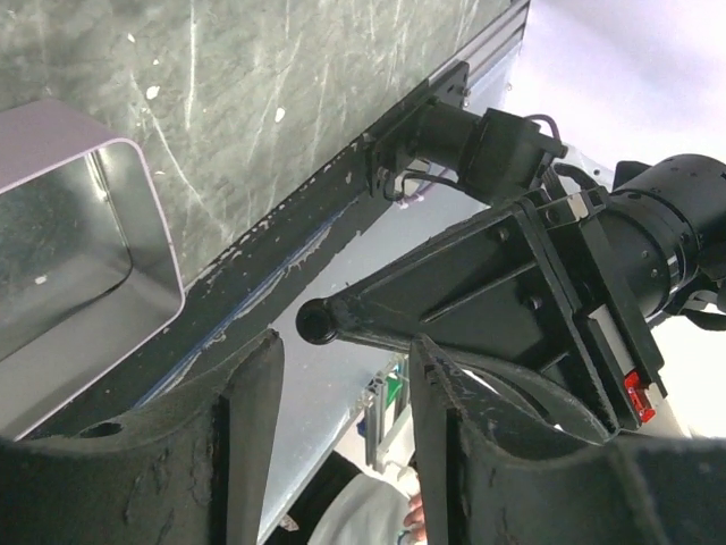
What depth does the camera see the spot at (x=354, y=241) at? Estimated at 536mm.
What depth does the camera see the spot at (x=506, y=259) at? Estimated at 193mm.
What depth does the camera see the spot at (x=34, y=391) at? Estimated at 243mm.
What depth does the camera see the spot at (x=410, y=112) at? Estimated at 498mm.
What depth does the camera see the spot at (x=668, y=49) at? Estimated at 597mm.
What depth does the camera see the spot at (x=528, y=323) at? Estimated at 195mm.
